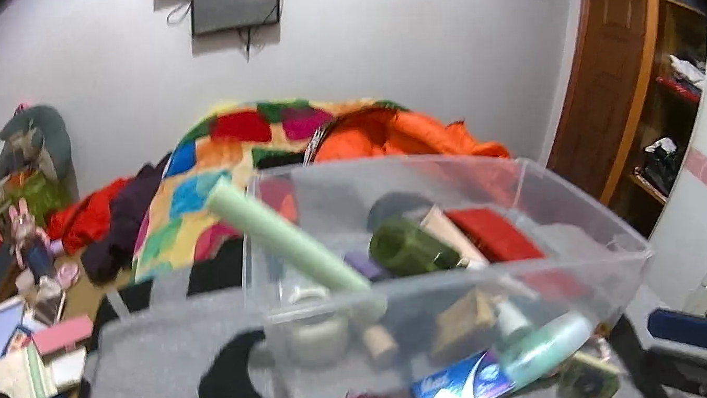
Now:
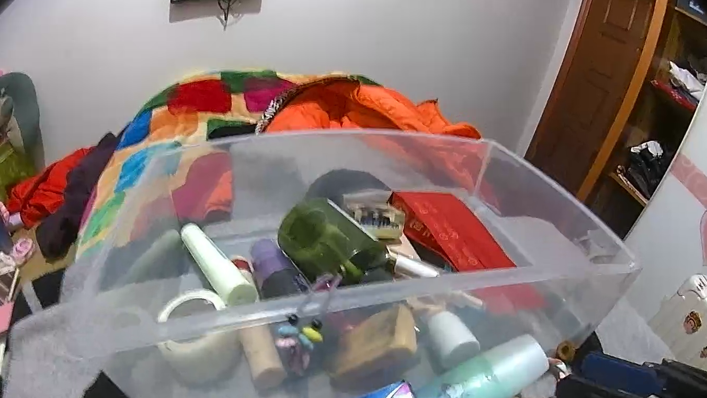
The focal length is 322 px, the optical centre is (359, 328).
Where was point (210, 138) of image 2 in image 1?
[261, 166]
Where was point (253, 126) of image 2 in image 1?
[299, 155]
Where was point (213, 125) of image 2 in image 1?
[258, 154]
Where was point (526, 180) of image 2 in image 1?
[557, 192]
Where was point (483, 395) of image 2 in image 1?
[547, 356]
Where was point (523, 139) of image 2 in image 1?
[544, 149]
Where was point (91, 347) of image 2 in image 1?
[274, 311]
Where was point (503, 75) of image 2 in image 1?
[518, 87]
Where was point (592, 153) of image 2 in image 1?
[610, 157]
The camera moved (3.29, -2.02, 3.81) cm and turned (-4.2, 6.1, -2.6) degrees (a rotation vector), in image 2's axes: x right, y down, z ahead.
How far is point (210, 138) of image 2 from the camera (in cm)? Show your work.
Same point in image 1: (261, 166)
Lens distortion: too large to triangulate
Estimated depth ≈ 48.0 cm
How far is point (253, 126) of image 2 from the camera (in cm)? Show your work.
Same point in image 1: (299, 155)
Lens distortion: too large to triangulate
Estimated depth ≈ 47.2 cm
